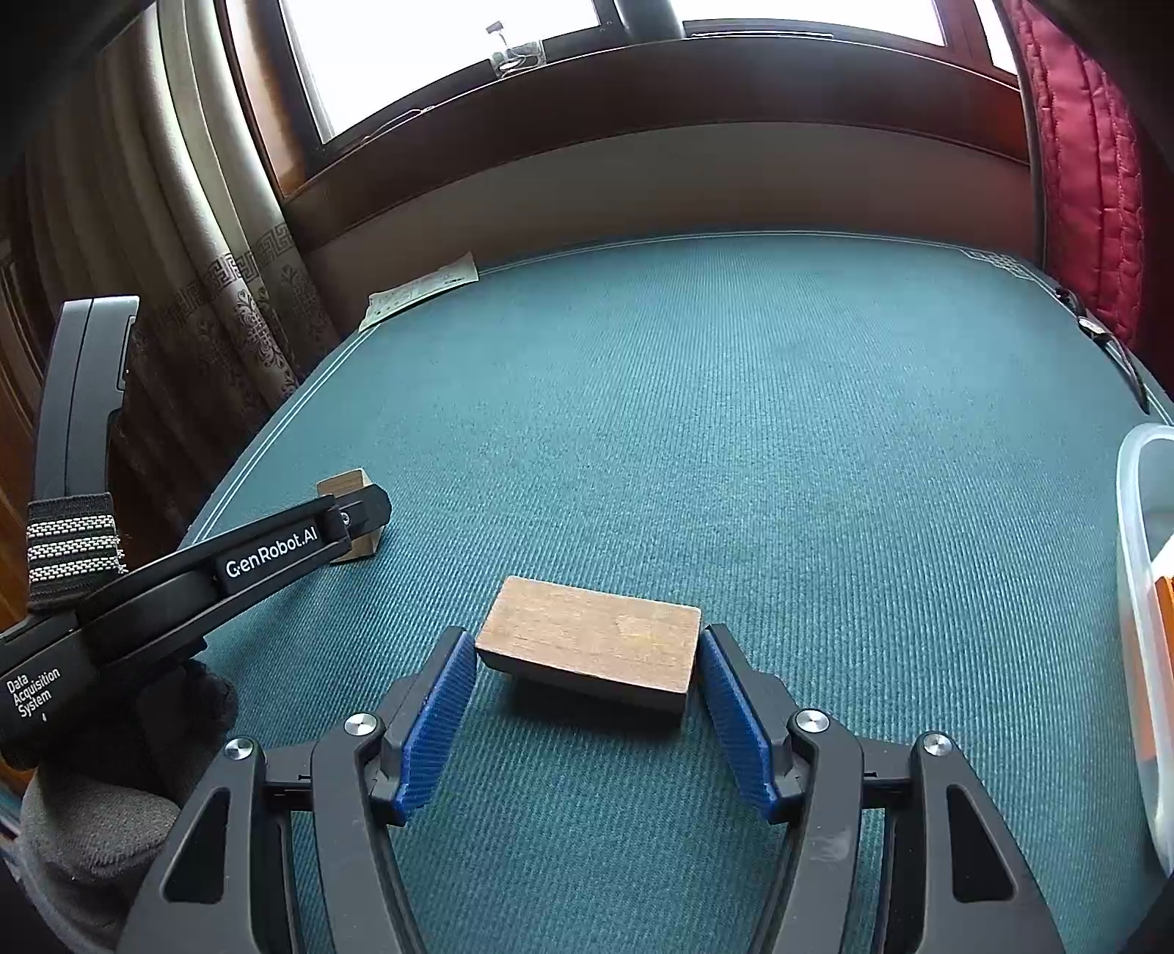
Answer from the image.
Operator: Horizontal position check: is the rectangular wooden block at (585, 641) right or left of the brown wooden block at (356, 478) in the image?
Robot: right
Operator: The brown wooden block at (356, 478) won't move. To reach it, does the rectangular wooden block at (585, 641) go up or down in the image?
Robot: up
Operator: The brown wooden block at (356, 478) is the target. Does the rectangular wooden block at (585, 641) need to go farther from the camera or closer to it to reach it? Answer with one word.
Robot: farther
